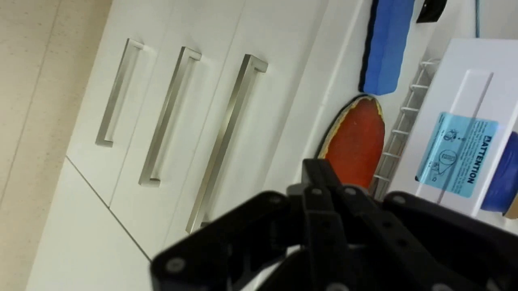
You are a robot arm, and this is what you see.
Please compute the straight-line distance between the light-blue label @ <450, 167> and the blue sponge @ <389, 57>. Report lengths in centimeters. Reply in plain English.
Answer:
About 16.2 cm apart.
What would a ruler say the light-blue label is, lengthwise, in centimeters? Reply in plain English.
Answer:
That's around 9.5 cm.
